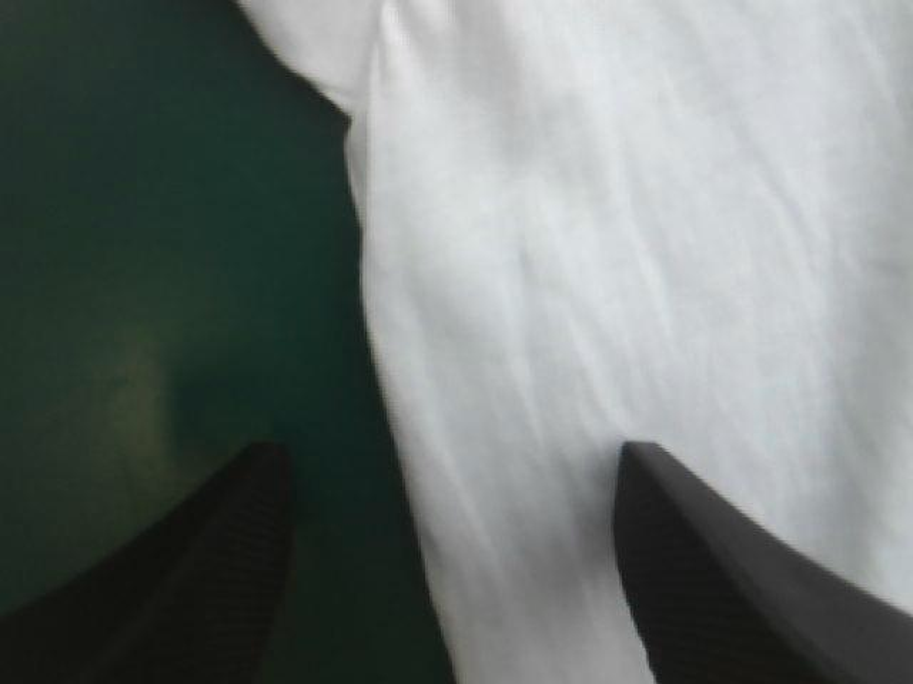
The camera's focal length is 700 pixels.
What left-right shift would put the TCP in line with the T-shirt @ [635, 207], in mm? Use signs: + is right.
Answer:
30
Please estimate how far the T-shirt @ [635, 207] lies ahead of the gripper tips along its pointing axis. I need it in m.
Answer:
0.017
